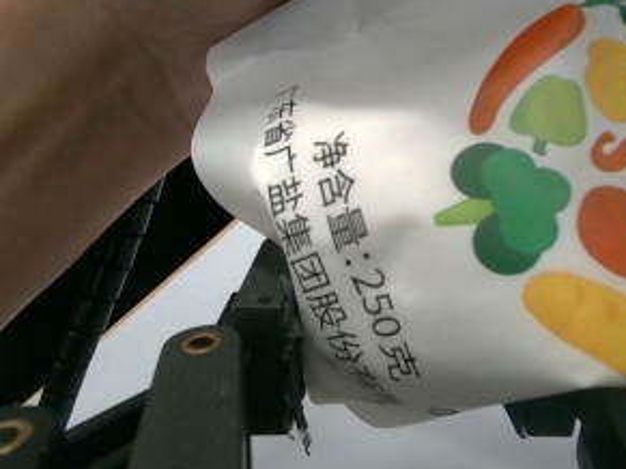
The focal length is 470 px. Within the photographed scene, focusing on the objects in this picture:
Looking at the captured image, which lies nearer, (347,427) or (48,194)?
(48,194)

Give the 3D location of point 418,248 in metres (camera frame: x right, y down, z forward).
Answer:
(0.015, 0.002, 0.065)

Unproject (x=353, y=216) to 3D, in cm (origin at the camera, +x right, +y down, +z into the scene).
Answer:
(0.6, -0.3, 6.9)

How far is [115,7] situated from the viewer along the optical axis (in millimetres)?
129

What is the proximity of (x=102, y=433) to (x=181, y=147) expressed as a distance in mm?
111

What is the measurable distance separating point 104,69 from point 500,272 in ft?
0.41

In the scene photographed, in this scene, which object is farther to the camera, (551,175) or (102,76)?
(102,76)

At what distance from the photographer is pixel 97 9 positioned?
13.0 centimetres

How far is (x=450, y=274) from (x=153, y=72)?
0.12 meters

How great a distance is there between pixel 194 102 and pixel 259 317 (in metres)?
0.09

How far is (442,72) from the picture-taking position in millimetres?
67

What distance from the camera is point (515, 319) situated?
0.202 feet

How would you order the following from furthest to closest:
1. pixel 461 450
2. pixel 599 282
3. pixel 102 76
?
pixel 461 450
pixel 102 76
pixel 599 282

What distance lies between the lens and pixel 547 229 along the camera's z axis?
2.35 inches

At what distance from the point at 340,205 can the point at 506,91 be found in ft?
0.09

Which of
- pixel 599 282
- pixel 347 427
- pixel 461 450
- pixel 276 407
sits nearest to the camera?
pixel 599 282

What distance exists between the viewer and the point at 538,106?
0.197 feet

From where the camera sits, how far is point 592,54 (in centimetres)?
5.9

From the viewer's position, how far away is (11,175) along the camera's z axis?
5.64 inches

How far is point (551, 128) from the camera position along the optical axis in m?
0.06

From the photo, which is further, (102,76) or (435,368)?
(102,76)

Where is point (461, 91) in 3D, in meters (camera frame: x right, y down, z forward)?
(0.021, -0.020, 0.065)
